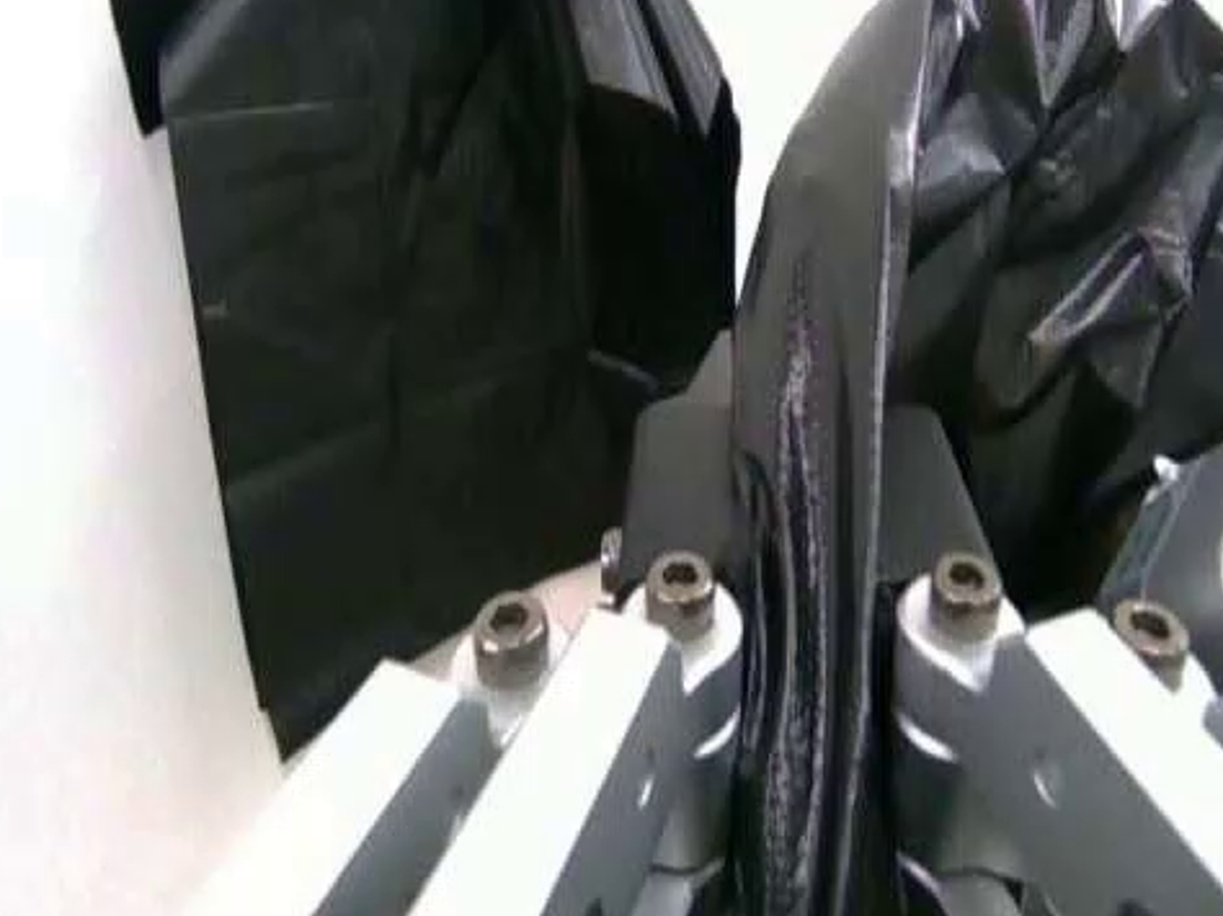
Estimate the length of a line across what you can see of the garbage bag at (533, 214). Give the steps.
True size: about 24.7 cm
Endpoints: (193, 287), (733, 172)
Apparent size = sqrt((733 - 193)^2 + (287 - 172)^2) = 552 px
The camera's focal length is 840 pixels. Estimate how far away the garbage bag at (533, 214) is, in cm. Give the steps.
Distance = focal length * true size / apparent size = 840 * 24.7 / 552 = 37.6 cm
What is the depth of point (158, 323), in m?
0.38
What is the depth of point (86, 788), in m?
0.41
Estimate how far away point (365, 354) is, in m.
0.41
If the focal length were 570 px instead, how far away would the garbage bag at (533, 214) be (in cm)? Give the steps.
Distance = focal length * true size / apparent size = 570 * 24.7 / 552 = 25.5 cm
